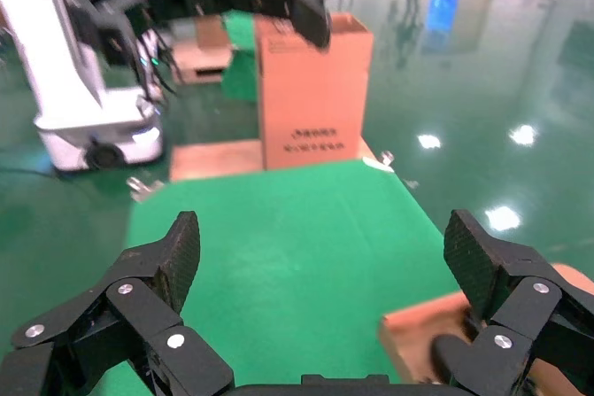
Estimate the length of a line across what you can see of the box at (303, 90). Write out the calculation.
Physical span ≈ 40.3 cm
Edge pixels: (259, 93), (367, 88)
Span in the image = sqrt((367 - 259)^2 + (93 - 88)^2) = 108 px
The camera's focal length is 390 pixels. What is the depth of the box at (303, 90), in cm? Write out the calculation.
Distance from the camera = focal length * physical span / span in the image = 390 * 40.3 / 108 = 145.5 cm
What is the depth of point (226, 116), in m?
2.530
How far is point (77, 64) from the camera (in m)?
1.816
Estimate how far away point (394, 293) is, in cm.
62.6
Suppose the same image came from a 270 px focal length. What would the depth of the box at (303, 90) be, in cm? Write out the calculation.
Distance from the camera = focal length * physical span / span in the image = 270 * 40.3 / 108 = 100.8 cm
